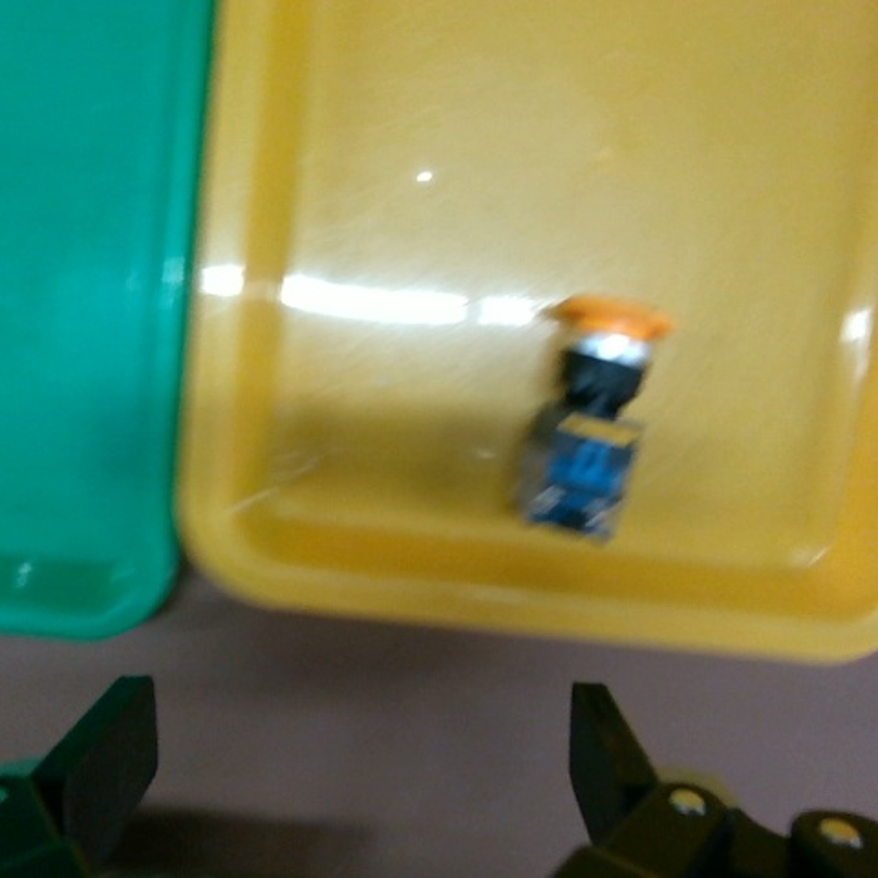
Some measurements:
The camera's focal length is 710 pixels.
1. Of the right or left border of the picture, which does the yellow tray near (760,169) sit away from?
left
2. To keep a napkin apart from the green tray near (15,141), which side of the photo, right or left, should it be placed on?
right
